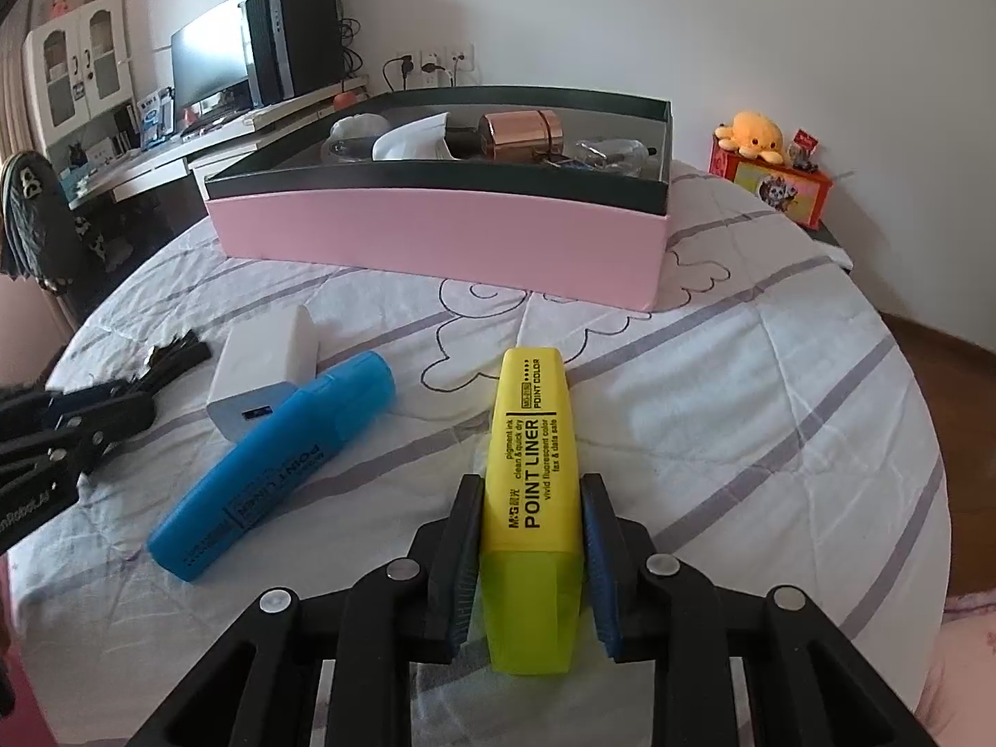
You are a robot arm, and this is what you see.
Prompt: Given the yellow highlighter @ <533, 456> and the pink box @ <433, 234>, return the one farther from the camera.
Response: the pink box

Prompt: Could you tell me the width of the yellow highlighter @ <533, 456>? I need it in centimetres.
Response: 2.3 centimetres

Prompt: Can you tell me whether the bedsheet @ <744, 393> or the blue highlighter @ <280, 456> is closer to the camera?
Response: the blue highlighter

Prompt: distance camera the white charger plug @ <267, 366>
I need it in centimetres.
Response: 13.1 centimetres

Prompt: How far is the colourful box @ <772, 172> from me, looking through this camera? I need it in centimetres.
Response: 88.2 centimetres

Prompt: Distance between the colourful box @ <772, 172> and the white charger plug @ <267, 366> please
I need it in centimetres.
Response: 117.9 centimetres

